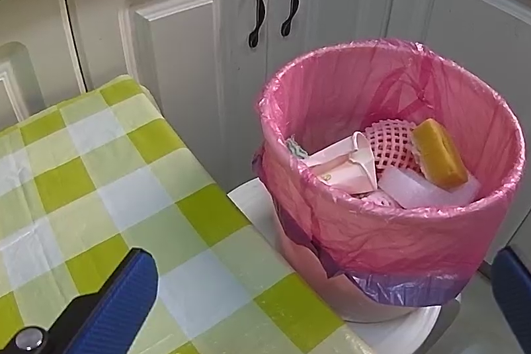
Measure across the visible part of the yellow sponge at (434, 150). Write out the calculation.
Physical size ~ 7.2 cm
Opposite edges: (421, 123), (453, 188)
Apparent size = sqrt((453 - 421)**2 + (188 - 123)**2) = 72 px
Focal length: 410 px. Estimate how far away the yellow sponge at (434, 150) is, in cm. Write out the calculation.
Depth = focal length * physical size / apparent size = 410 * 7.2 / 72 = 41.0 cm
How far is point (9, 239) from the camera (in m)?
0.28
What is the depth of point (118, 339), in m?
0.08
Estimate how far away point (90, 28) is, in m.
0.42
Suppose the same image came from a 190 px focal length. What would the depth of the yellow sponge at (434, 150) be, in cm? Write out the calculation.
Depth = focal length * physical size / apparent size = 190 * 7.2 / 72 = 19.0 cm
